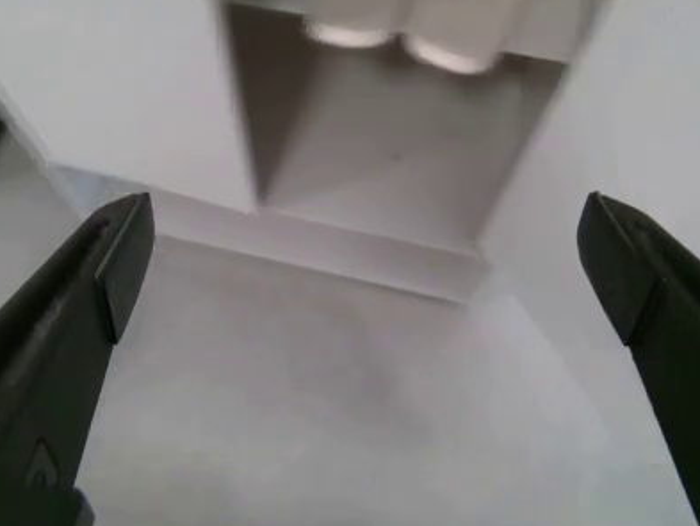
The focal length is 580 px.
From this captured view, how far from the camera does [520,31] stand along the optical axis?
1.623ft

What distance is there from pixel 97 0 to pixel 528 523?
70.6 centimetres

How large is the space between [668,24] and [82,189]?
27.84 inches

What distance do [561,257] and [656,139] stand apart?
174 millimetres

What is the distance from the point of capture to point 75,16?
1.532ft

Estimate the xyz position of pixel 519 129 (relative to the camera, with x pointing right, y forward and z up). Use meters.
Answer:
(0.212, 0.739, 0.169)

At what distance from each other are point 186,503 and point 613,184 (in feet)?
1.954

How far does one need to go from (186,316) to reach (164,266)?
0.274 feet

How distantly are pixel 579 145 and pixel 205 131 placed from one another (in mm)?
340

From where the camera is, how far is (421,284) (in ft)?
2.611

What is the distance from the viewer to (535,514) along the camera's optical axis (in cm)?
71.0

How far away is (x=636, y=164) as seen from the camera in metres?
0.424

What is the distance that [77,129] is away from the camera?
62.5 cm

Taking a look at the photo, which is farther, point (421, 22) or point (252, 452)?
point (252, 452)

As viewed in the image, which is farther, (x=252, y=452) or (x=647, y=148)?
(x=252, y=452)

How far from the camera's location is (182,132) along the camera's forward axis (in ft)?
1.894

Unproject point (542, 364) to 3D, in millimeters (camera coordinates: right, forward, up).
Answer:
(251, 783, -133)

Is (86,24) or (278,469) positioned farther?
(278,469)

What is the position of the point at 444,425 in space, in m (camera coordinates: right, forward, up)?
(0.117, 0.752, -0.204)

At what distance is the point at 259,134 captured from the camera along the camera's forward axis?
2.376 feet

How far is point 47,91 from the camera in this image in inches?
22.53
